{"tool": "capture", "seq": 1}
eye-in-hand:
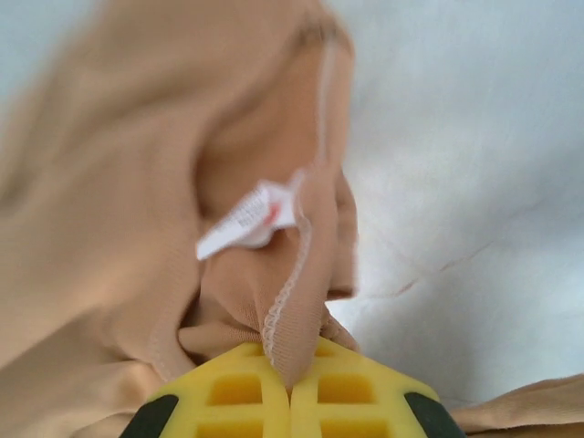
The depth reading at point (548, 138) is 0.17 metres.
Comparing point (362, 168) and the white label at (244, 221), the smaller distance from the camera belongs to the white label at (244, 221).
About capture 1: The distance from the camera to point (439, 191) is 0.17 metres.
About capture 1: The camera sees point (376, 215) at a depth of 0.17 metres.
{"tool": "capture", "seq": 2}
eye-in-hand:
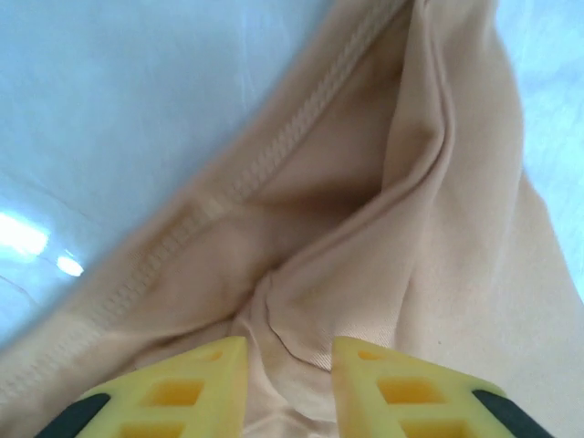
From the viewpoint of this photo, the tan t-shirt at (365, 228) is 0.09 metres away.
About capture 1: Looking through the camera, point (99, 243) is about 0.16 metres away.
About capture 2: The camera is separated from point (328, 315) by 0.10 metres.
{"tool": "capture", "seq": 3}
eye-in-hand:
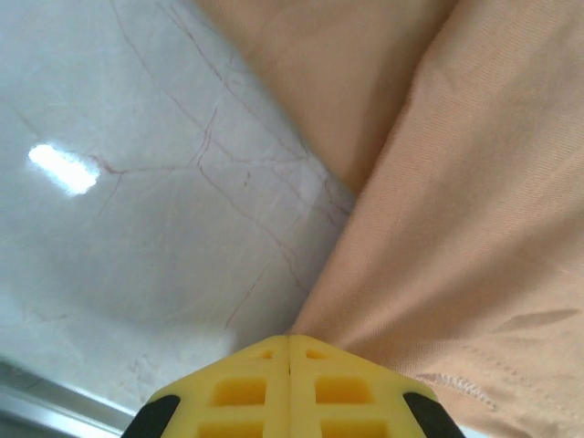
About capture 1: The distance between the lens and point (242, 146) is 0.16 metres.
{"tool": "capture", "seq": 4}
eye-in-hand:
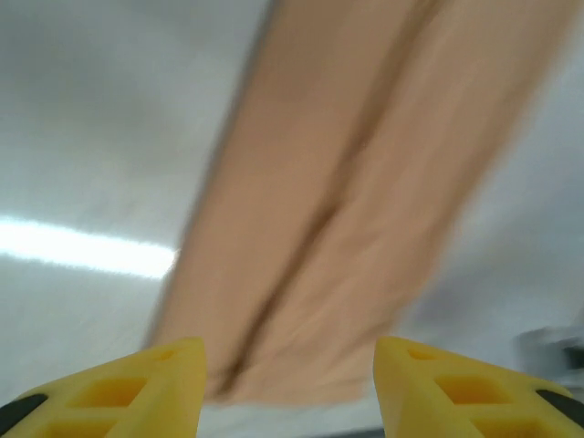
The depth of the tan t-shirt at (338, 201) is 0.21 metres.
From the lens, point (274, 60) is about 0.16 metres away.
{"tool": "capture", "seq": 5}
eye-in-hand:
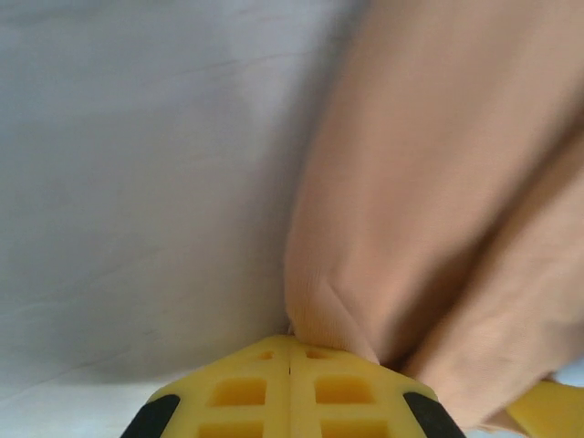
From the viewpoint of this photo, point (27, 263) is 0.06 metres away.
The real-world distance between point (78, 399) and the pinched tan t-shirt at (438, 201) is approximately 0.10 metres.
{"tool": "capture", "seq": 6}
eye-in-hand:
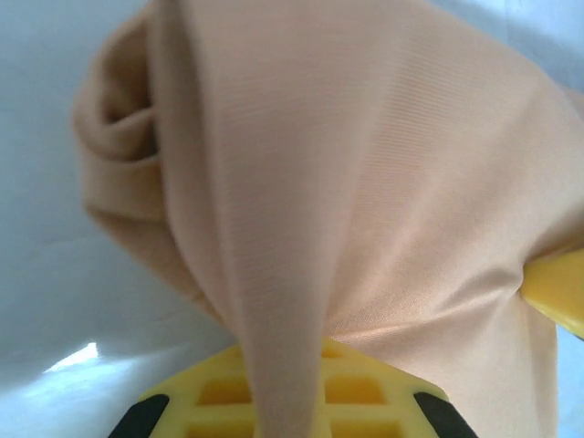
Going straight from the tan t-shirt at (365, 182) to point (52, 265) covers 0.08 metres.
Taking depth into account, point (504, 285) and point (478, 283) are 0.02 metres apart.
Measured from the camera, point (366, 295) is 0.11 metres away.
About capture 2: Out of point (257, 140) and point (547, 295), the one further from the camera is point (547, 295).
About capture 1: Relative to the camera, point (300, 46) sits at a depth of 0.15 metres.
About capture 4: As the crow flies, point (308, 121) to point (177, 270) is 0.10 metres.
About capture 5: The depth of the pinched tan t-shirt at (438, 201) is 0.09 metres.
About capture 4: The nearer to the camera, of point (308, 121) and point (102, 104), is point (102, 104).
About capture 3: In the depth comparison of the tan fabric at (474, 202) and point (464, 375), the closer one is the tan fabric at (474, 202).
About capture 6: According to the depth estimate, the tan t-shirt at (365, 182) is 0.10 metres from the camera.
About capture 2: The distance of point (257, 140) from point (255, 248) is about 0.03 metres.
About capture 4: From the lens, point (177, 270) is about 0.18 metres away.
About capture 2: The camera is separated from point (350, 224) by 0.10 metres.
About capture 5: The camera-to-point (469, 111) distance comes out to 0.08 metres.
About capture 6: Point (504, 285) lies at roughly 0.15 metres from the camera.
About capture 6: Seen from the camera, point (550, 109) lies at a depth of 0.13 metres.
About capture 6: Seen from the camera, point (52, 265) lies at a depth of 0.08 metres.
